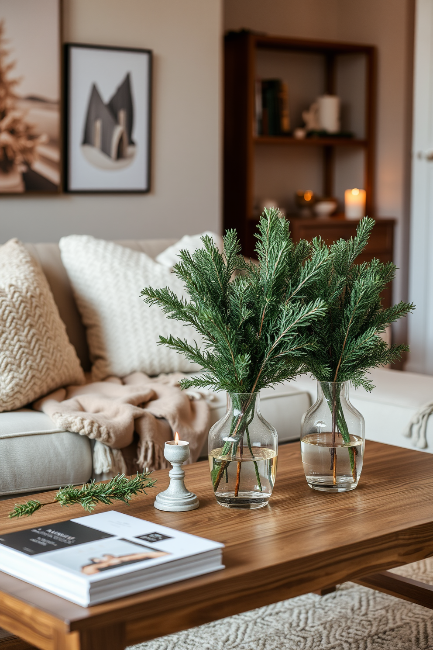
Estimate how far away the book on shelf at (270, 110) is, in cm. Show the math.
Edges: (272, 79), (272, 135)
Physical span ≈ 34.6 cm
Apparent span = 135 - 79 = 56 px
Focal length ≈ 760 px
Depth = focal length × physical span / apparent span = 760 × 34.6 / 56 = 469.6 cm
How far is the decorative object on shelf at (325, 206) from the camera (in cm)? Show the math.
Edges: (312, 207), (337, 207)
Physical span ≈ 15.5 cm
Apparent span = 337 - 312 = 25 px
Depth = focal length × physical span / apparent span = 760 × 15.5 / 25 = 471.2 cm
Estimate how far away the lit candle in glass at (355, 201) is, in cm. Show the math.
Edges: (355, 188), (355, 219)
Physical span ≈ 19.5 cm
Apparent span = 219 - 188 = 31 px
Depth = focal length × physical span / apparent span = 760 × 19.5 / 31 = 478.1 cm
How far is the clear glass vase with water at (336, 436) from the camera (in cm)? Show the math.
Edges: (332, 381), (332, 491)
Physical span ≈ 19.2 cm
Apparent span = 491 - 381 = 110 px
Depth = focal length × physical span / apparent span = 760 × 19.2 / 110 = 132.7 cm
